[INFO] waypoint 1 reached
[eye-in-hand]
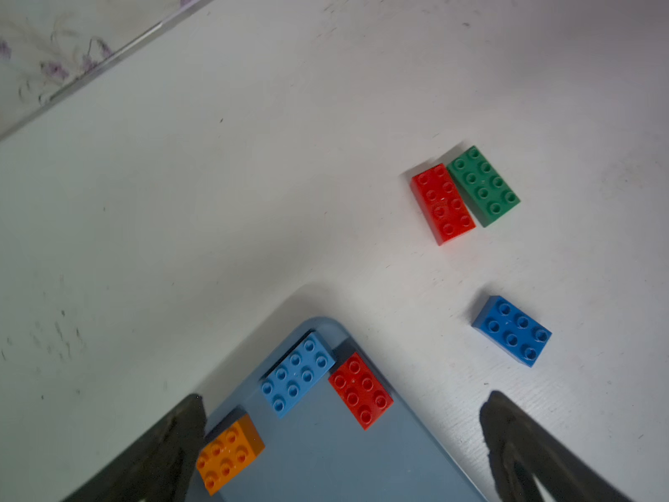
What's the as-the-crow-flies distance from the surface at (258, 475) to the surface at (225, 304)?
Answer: 146 mm.
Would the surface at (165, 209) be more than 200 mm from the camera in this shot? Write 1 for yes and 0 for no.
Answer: 1
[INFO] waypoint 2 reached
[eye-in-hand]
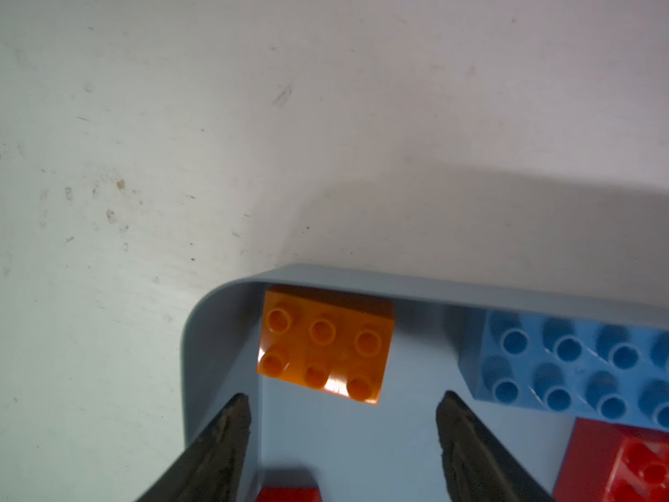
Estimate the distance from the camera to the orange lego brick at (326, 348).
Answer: 103 mm.
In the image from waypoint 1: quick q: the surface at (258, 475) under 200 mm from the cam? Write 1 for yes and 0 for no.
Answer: 0
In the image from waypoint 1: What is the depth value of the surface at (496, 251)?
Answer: 254 mm.
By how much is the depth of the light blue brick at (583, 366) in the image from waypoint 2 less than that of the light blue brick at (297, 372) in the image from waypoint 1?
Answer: 157 mm.
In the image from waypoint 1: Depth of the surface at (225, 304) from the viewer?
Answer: 284 mm.
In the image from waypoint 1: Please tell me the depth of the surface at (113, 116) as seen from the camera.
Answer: 343 mm.
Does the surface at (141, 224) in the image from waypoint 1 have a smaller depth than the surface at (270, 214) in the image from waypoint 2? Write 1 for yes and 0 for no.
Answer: 0
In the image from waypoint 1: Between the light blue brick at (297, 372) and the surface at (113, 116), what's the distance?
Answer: 351 mm.
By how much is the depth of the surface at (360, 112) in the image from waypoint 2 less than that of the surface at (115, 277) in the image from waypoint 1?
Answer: 204 mm.
